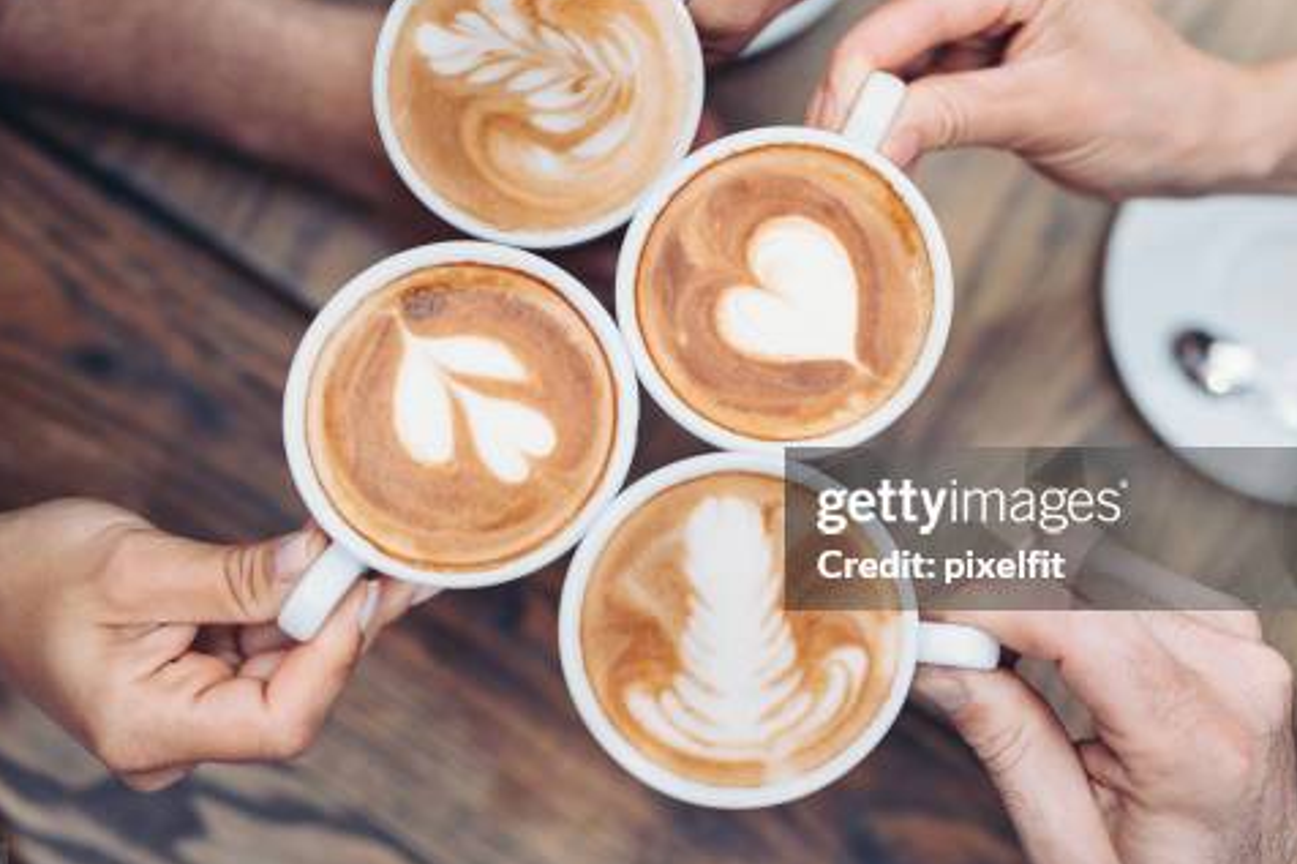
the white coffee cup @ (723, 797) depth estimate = 58.3 cm
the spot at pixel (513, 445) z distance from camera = 60.1 cm
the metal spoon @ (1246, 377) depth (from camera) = 66.1 cm
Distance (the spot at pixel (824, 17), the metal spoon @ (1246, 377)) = 18.0 cm
